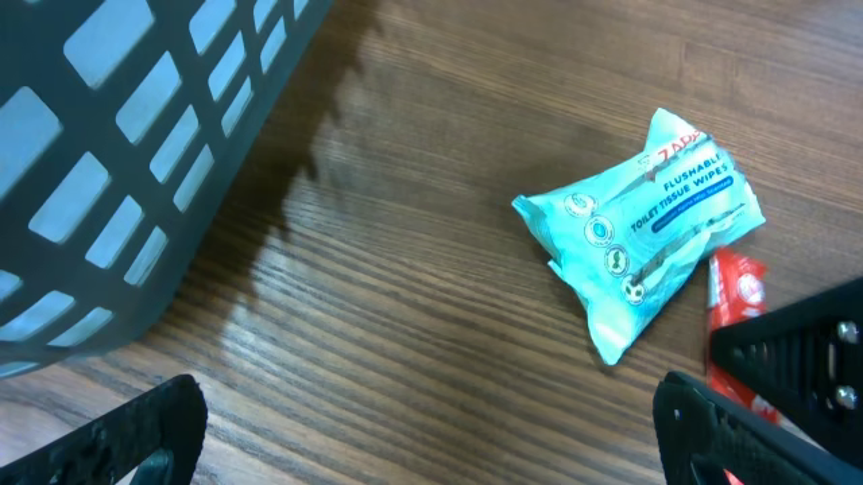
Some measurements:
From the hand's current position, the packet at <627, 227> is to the right.
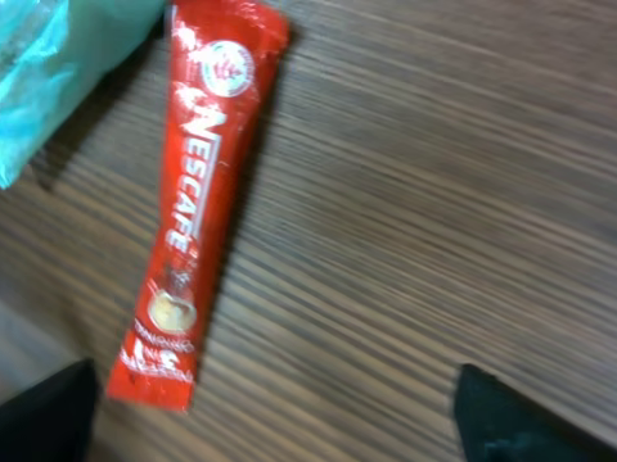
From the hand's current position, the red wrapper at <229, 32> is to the left.
